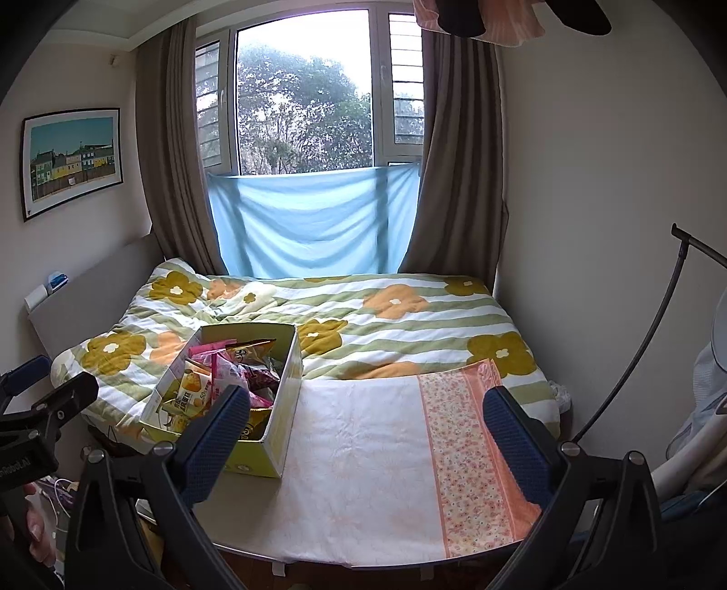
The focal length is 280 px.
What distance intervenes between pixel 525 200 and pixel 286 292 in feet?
4.078

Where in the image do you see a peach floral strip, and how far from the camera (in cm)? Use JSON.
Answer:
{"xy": [464, 445], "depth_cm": 43.6}

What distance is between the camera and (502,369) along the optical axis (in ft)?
2.673

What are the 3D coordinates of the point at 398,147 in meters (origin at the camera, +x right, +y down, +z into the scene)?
(0.195, -0.936, 1.417)

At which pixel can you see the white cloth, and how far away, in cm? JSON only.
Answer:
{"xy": [364, 454], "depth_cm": 43.9}

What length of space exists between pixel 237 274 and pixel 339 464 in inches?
63.90

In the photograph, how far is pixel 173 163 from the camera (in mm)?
1163

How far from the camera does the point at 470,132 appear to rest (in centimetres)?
114.4

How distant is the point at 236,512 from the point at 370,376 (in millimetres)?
587

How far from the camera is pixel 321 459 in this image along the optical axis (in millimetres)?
430

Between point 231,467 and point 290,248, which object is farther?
point 290,248

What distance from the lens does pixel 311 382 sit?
1.976ft

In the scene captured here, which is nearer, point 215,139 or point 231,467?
point 231,467

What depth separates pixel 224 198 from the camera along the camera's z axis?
1495mm

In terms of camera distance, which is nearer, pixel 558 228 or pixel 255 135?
pixel 558 228

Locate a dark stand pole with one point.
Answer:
(657, 317)

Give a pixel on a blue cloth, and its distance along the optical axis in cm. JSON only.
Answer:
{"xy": [314, 222], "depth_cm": 160.6}

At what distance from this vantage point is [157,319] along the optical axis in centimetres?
100.1

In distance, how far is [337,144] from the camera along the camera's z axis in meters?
1.415

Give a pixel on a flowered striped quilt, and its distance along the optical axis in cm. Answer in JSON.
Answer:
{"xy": [364, 317], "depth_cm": 115.8}

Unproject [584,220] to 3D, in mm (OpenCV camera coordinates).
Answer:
(749, -302, 698)

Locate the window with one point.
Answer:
(309, 90)

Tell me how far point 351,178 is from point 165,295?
1200 millimetres
